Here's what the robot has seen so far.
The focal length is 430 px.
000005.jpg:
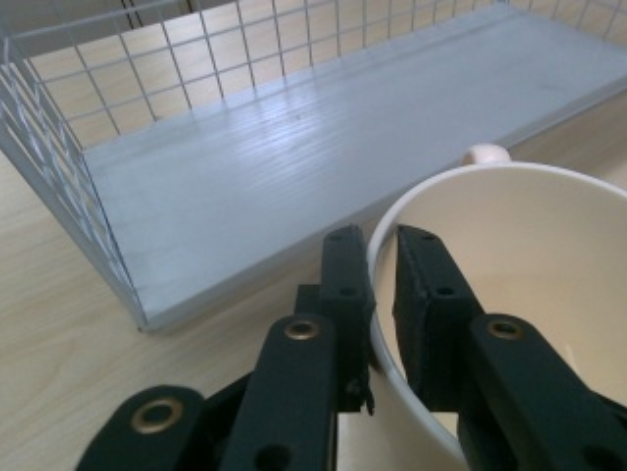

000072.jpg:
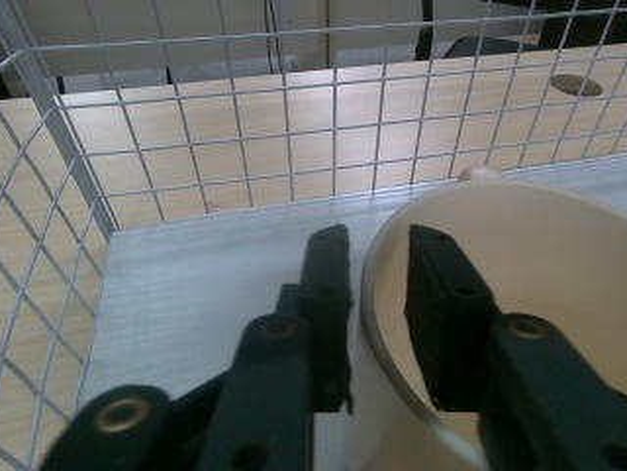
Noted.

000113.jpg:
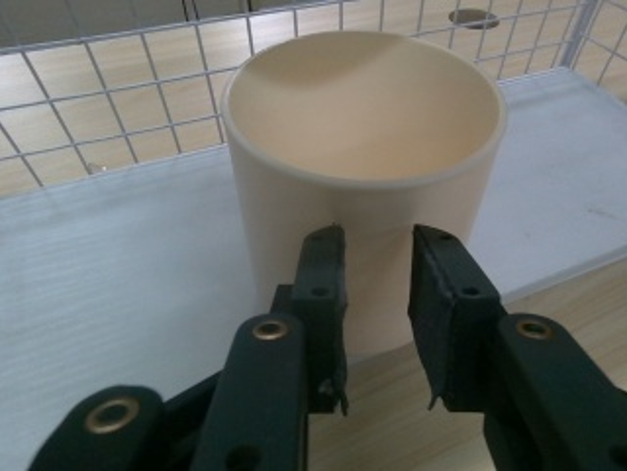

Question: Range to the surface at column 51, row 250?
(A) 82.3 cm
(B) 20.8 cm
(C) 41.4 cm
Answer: (B) 20.8 cm

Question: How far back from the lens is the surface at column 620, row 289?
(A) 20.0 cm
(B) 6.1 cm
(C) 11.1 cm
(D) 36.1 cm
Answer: (A) 20.0 cm

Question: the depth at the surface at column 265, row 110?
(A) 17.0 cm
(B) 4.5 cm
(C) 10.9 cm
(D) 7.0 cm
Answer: (A) 17.0 cm

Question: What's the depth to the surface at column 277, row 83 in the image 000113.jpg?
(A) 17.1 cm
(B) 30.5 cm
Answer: (A) 17.1 cm

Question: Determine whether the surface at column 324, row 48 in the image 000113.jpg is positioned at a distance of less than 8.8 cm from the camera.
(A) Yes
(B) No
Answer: (B) No

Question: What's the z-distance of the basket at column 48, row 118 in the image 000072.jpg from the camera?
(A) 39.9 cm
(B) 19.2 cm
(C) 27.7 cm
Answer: (B) 19.2 cm

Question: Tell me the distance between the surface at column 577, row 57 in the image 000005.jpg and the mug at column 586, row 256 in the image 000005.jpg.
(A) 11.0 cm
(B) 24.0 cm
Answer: (B) 24.0 cm

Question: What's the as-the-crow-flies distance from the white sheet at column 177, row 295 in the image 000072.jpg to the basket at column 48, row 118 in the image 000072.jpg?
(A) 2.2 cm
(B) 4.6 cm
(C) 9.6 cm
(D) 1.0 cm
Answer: (C) 9.6 cm

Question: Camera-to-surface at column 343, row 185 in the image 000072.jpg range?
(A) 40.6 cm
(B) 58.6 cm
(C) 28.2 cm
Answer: (C) 28.2 cm

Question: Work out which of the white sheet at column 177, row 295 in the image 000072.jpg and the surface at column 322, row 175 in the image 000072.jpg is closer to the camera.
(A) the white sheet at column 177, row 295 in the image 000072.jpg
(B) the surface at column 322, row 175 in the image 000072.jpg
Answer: (A) the white sheet at column 177, row 295 in the image 000072.jpg

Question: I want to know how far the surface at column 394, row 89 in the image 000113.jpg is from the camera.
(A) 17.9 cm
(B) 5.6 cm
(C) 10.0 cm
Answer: (A) 17.9 cm

